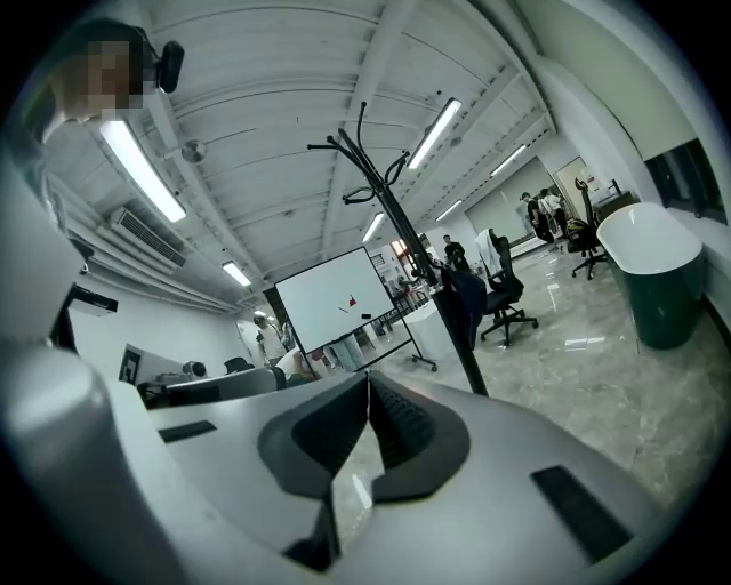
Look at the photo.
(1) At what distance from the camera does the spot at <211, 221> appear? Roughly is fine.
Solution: 1.8 m
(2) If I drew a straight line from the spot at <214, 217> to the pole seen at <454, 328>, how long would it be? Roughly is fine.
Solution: 2.6 m
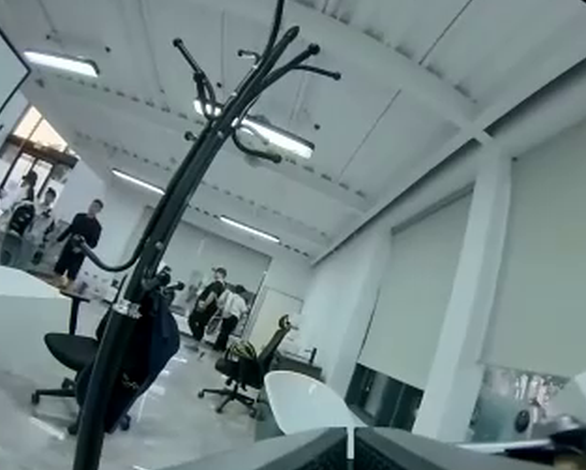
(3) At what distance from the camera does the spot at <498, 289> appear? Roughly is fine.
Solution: 1.3 m
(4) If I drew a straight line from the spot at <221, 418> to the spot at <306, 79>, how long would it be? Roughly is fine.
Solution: 3.1 m
